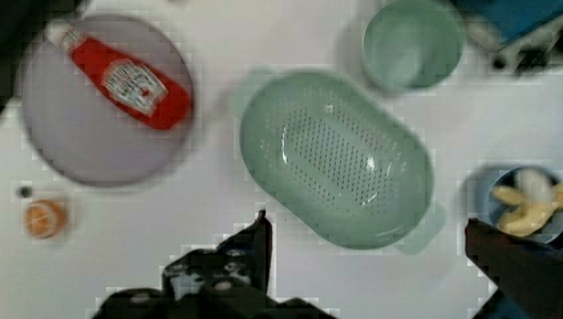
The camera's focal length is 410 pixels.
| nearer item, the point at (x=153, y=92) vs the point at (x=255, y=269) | point at (x=255, y=269) |
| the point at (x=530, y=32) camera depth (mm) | 528 |
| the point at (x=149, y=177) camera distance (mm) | 562 |
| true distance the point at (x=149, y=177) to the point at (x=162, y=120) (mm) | 85 |
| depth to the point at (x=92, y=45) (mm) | 528 |
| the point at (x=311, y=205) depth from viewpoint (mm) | 529 |
